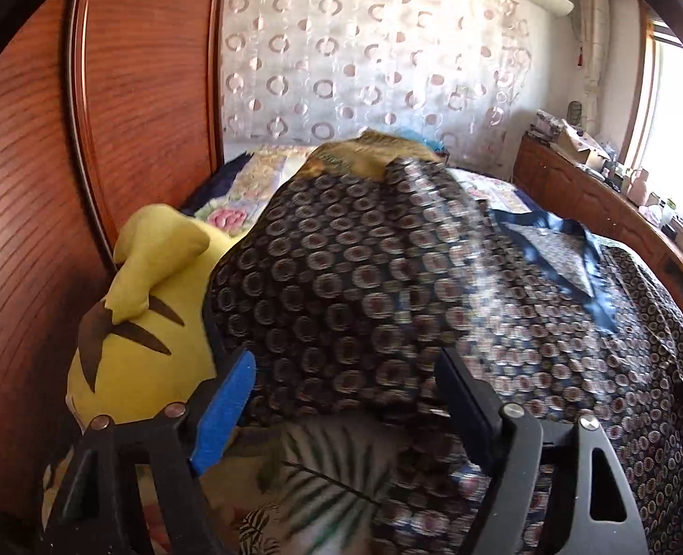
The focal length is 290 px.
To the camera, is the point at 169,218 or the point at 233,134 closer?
the point at 169,218

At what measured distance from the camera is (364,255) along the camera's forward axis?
0.18m

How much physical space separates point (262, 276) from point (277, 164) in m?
0.96

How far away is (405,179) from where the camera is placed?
0.23 meters

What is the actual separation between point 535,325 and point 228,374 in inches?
9.11

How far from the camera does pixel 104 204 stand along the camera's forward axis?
1.449ft

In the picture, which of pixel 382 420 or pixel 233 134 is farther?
pixel 233 134

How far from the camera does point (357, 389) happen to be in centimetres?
14.6

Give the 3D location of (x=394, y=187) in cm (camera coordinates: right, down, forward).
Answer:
(4.3, -7.4, 22.5)

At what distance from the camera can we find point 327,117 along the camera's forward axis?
66.88 inches

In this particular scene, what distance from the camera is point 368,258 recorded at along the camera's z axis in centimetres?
17.5

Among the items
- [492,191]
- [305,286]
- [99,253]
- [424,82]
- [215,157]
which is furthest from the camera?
[424,82]

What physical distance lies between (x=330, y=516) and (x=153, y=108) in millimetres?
871

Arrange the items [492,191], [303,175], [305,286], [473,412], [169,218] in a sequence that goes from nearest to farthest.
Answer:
[473,412]
[305,286]
[303,175]
[169,218]
[492,191]

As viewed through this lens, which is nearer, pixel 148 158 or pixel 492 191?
pixel 148 158

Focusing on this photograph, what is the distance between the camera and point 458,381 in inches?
3.34

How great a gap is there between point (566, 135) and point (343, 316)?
2.05 m

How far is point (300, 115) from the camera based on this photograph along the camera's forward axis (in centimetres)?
168.8

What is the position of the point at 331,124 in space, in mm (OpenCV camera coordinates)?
(-67, -1023, 1730)

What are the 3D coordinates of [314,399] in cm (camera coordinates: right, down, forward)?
(-1.5, 6.8, 14.9)

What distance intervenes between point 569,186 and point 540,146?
1.421ft

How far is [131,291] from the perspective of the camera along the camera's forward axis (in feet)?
0.85

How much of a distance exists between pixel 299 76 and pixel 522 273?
1856mm
